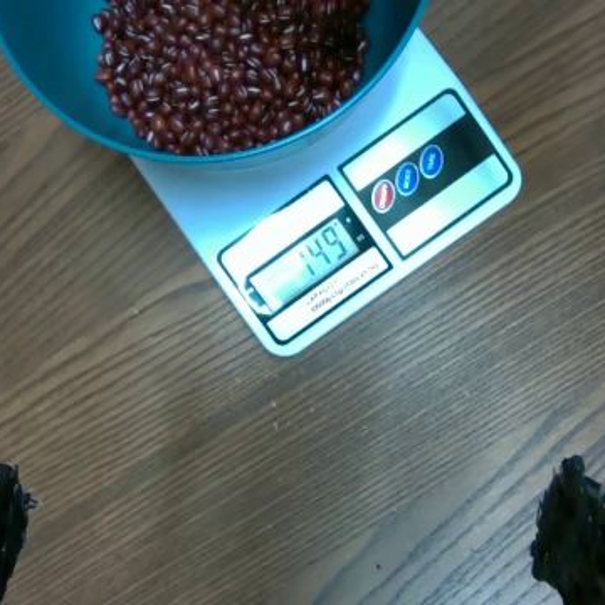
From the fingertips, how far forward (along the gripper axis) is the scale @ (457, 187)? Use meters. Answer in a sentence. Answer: The scale @ (457, 187) lies ahead of the gripper tips, along the gripper axis, by 0.193 m.
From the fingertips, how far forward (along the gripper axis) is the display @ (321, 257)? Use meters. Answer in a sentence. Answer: The display @ (321, 257) lies ahead of the gripper tips, along the gripper axis, by 0.179 m.
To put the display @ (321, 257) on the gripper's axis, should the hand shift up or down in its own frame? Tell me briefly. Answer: Move down.
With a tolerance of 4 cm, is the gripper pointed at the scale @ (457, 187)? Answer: no
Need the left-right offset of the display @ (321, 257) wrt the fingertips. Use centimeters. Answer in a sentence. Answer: The left/right gap between the gripper fingers and the display @ (321, 257) measures 1.5 cm right.
